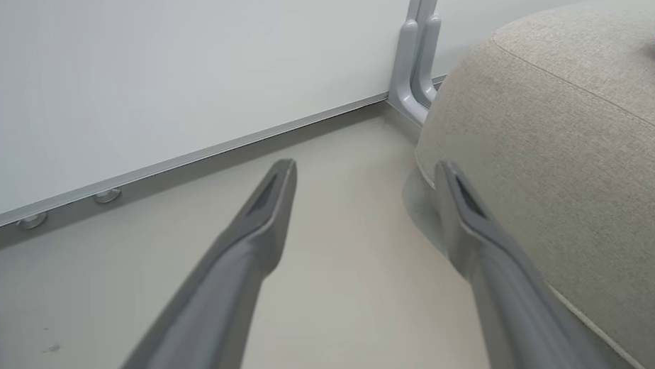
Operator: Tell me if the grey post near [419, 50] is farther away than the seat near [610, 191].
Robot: Yes
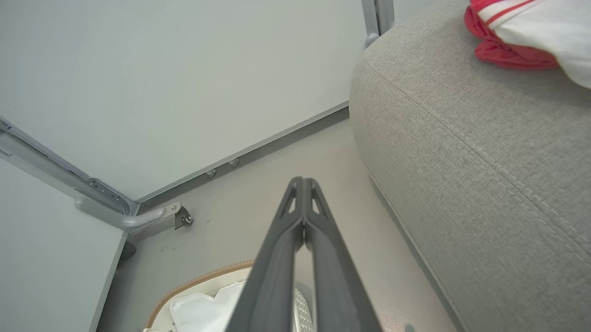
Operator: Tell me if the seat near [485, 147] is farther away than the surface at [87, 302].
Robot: No
